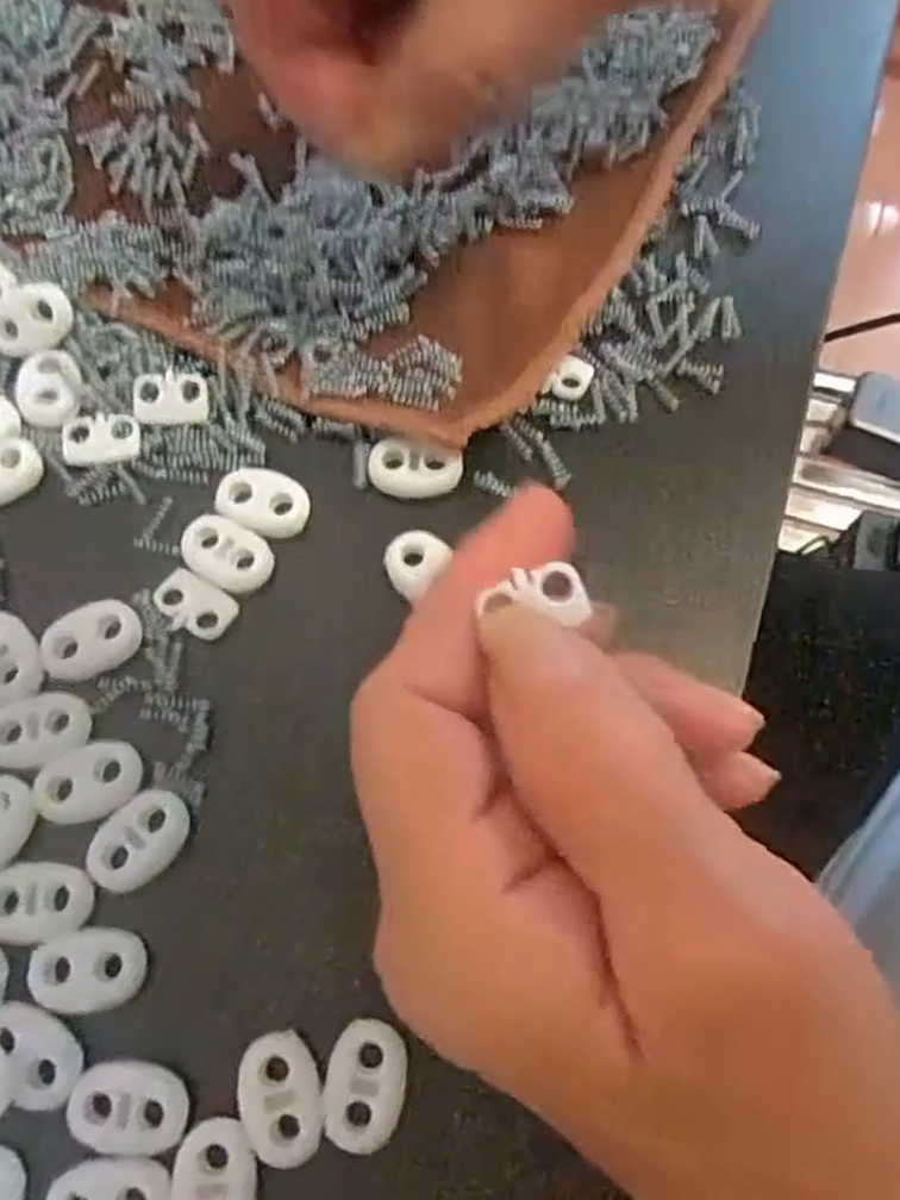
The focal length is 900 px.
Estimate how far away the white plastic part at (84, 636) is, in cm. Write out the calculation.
Opposite edges: (42, 662), (140, 620)
Physical size ≈ 2.4 cm
Apparent size = √((140 − 42)² + (662 − 620)²) = 107 px
Distance from the camera = focal length × physical size / apparent size = 900 × 2.4 / 107 = 20.2 cm
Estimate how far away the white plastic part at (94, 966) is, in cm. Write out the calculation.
Opposite edges: (27, 971), (147, 971)
Physical size ≈ 2.4 cm
Apparent size = 147 − 27 = 120 px
Distance from the camera = focal length × physical size / apparent size = 900 × 2.4 / 120 = 18.0 cm
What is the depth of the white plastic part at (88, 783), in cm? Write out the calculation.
Opposite edges: (35, 803), (143, 764)
Physical size ≈ 2.4 cm
Apparent size = √((143 − 35)² + (803 − 764)²) = 115 px
Distance from the camera = focal length × physical size / apparent size = 900 × 2.4 / 115 = 18.8 cm
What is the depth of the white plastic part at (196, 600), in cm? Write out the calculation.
Opposite edges: (157, 587), (229, 628)
Physical size ≈ 1.9 cm
Apparent size = √((229 − 157)² + (628 − 587)²) = 83 px
Distance from the camera = focal length × physical size / apparent size = 900 × 1.9 / 83 = 20.6 cm
